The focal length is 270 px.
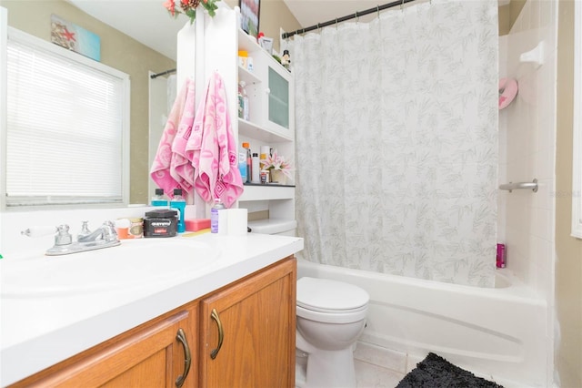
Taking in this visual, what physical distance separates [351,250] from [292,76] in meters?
1.25

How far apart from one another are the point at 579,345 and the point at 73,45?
214cm

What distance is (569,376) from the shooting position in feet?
3.76

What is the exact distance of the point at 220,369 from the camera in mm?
659

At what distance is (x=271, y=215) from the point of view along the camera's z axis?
198cm

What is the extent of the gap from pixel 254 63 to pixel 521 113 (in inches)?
67.2

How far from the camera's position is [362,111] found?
5.72 feet

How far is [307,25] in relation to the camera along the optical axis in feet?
8.14

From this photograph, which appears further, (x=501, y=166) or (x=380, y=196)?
(x=501, y=166)

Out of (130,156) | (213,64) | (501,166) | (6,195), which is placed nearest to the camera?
(6,195)

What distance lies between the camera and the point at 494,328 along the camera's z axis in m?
1.40

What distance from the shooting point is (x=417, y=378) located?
1388 millimetres

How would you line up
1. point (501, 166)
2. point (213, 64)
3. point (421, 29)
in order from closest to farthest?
point (213, 64), point (421, 29), point (501, 166)

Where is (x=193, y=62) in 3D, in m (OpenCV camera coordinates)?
(-0.48, -0.64, 1.33)

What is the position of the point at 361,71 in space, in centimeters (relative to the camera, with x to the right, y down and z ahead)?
(45, -78, 174)

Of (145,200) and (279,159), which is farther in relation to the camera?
(279,159)

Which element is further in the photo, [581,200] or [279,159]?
[279,159]

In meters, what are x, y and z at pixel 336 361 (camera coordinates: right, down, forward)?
(0.23, 0.82, 1.35)

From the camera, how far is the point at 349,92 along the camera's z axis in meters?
1.77

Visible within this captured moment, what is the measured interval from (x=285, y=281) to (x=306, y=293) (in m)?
0.48

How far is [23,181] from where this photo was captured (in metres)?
0.78

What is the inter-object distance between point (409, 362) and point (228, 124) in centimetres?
162

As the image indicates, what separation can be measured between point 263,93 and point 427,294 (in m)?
1.46
